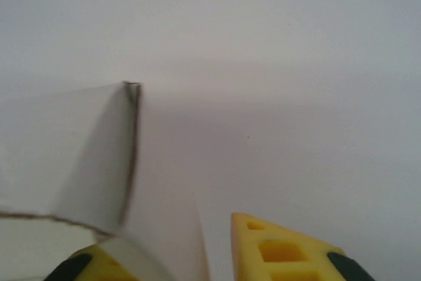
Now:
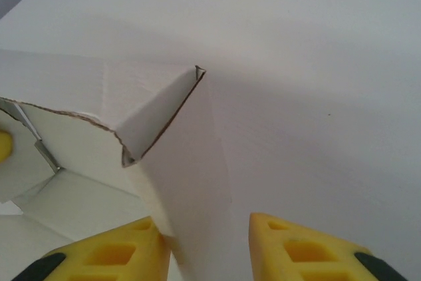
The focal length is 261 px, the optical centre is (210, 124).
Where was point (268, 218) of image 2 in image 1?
on the gripper
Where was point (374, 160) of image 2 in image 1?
[296, 170]
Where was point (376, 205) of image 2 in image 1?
[308, 209]
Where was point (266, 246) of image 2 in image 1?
on the gripper
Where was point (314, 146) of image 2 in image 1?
[245, 171]
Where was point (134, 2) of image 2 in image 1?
[30, 65]
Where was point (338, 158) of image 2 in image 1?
[268, 177]
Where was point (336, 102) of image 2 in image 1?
[253, 126]
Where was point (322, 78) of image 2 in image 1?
[236, 108]
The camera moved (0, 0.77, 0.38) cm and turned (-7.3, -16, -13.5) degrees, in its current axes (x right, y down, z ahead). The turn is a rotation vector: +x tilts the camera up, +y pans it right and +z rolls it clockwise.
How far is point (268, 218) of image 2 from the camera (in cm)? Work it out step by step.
Match in image 1: it moves with the camera, so can't triangulate
Depth by eye ≈ 8.5 cm
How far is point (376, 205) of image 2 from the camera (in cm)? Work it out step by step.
Match in image 1: (308, 209)
Lens distortion: small
Without the rotation = (308, 209) rotated by (7.3, 16, 13.5) degrees = (374, 215)
Disparity in y = 215 − 205 = 10 px
Pixels from centre = 215 − 124 = 91 px
Depth = (focal length × move down − pixels from centre × move ahead) / disparity = (261 × 0.77 − 91 × 0.38) / 10 = (200.97 − 34.58) / 10 = 166.39 / 10 = 16.6 cm
